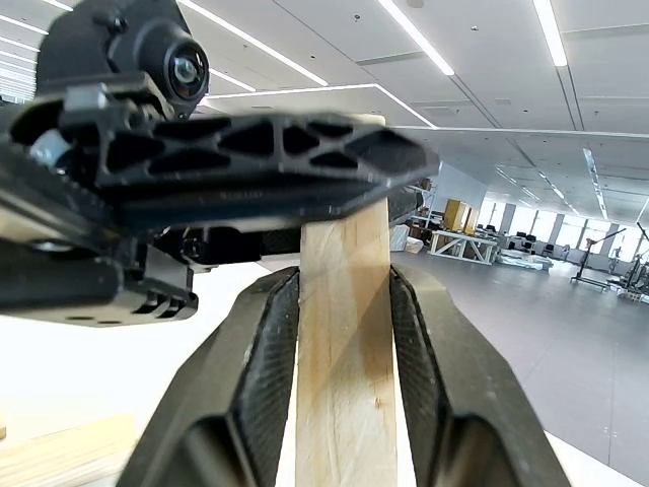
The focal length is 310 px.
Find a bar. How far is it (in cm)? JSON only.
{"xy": [346, 346], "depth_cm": 9.5}
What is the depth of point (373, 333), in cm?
9.5
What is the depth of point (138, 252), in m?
0.09
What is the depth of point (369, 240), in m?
0.10
